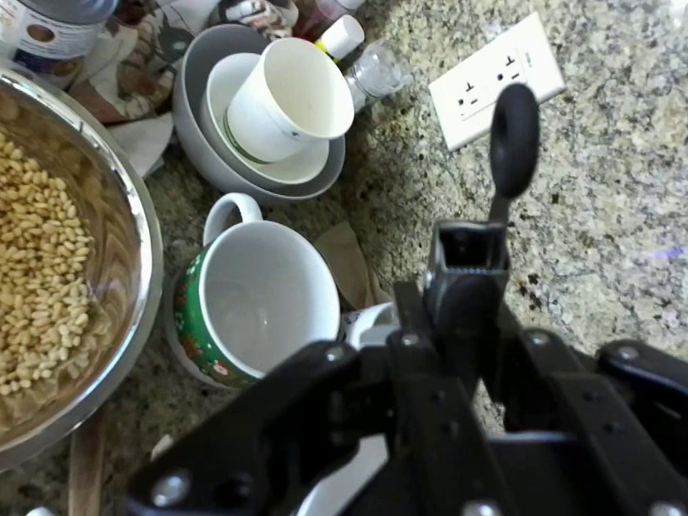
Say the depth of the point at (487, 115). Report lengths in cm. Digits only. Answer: 45.4
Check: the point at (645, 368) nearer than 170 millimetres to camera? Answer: Yes.
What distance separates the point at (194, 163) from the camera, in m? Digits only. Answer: 0.447
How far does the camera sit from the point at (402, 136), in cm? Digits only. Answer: 53.0
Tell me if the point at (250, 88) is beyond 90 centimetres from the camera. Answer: No.
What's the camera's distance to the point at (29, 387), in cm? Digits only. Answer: 31.3
